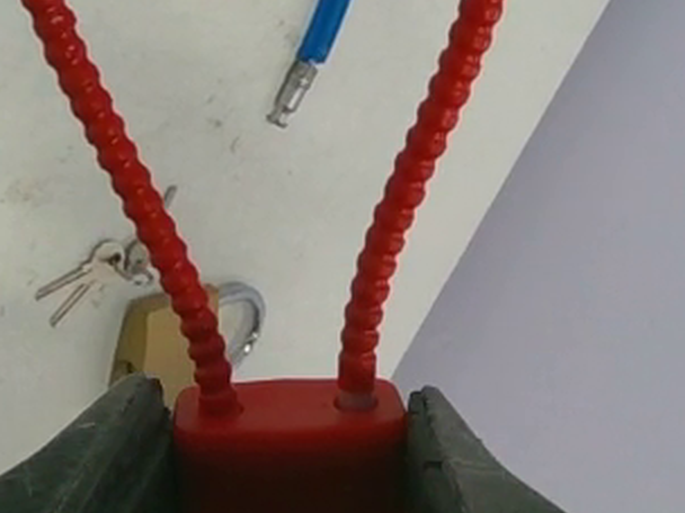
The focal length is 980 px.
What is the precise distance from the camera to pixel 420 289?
0.715m

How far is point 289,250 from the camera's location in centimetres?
53.7

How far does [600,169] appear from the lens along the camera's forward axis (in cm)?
78.6

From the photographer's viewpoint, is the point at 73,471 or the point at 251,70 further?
the point at 251,70

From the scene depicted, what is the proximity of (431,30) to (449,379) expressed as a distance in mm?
331

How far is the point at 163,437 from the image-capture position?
12.2 centimetres

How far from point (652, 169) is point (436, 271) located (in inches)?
7.77

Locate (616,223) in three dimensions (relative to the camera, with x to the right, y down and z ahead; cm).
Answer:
(21.5, -2.5, 77.1)

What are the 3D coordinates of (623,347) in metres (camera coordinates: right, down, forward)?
(0.214, 0.070, 0.748)

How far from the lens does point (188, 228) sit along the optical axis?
0.454m

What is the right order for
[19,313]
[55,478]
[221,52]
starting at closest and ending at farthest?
[55,478] → [19,313] → [221,52]

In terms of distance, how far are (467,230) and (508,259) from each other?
7.4cm

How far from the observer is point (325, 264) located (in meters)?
0.580

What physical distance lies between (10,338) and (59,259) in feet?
0.124

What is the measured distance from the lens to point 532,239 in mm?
793

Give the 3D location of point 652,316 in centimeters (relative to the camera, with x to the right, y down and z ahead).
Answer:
(23.6, 4.6, 74.6)

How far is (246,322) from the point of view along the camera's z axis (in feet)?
1.723

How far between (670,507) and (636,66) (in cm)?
34.7

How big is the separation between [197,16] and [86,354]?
0.515ft

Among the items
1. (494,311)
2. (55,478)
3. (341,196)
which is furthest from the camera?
(494,311)

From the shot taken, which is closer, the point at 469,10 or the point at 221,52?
the point at 469,10

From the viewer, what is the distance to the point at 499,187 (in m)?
0.750
